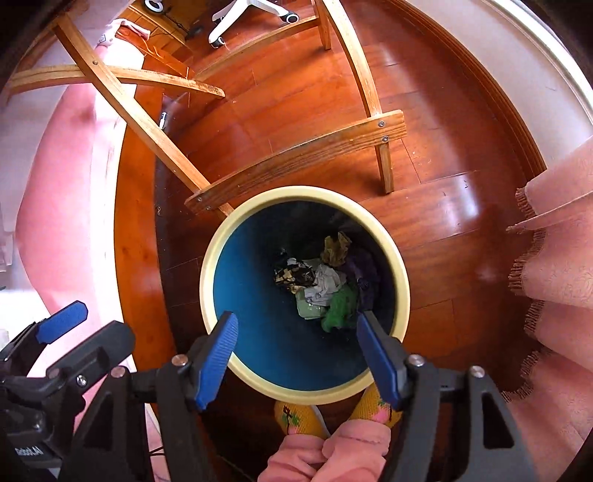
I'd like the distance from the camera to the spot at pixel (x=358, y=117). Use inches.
17.8in
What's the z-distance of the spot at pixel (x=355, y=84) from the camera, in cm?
45.2cm
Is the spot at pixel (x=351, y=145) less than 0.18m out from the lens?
No
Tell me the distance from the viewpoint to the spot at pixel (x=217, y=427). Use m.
0.569m
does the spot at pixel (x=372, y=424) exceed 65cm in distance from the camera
No
